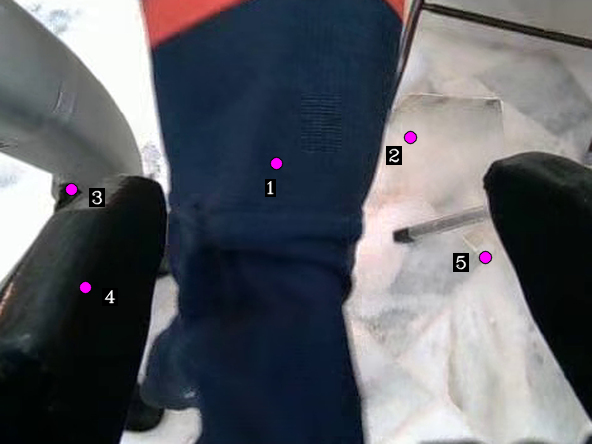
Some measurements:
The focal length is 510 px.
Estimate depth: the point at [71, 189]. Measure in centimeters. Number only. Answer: 50.2
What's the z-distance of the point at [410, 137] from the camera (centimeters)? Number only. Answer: 98.7
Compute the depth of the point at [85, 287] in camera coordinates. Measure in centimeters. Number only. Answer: 6.4
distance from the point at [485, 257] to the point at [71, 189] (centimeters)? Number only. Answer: 72.0
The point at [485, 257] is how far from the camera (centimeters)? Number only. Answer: 93.0
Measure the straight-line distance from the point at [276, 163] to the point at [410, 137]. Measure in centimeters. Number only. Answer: 91.7
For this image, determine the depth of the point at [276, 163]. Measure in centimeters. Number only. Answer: 11.2
